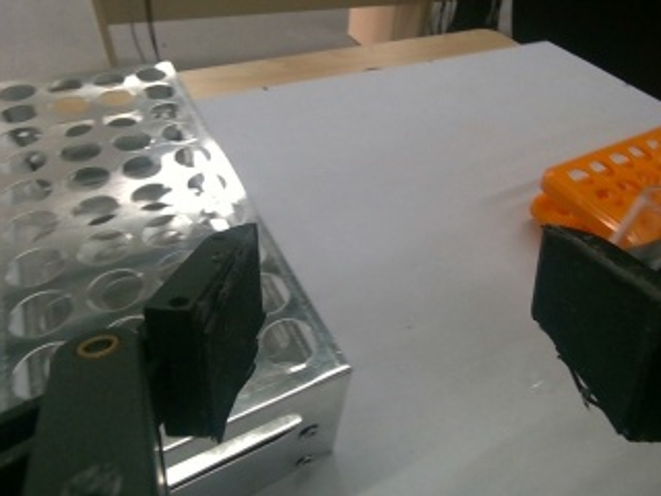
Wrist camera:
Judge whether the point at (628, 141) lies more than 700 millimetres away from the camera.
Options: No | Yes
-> No
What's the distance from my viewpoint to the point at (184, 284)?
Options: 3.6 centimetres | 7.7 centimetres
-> 7.7 centimetres
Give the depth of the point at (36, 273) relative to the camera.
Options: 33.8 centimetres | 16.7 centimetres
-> 16.7 centimetres
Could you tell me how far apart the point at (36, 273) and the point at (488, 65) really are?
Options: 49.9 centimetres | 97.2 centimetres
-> 49.9 centimetres
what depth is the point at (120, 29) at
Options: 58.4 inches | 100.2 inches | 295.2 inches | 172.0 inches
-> 58.4 inches
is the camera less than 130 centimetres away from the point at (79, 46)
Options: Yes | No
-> No
